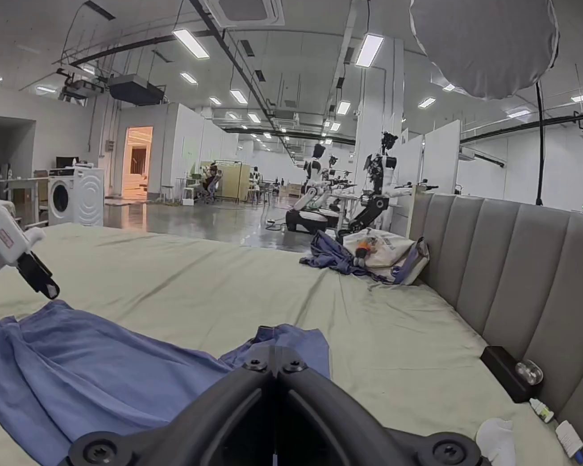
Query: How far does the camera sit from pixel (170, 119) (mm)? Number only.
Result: 6558
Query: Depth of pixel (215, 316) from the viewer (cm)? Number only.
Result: 51.9
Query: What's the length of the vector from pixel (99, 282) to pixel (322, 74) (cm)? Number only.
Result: 836.9
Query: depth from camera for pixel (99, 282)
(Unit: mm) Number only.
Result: 556
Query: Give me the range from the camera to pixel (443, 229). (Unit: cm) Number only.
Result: 79.8
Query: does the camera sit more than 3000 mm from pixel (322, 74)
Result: yes
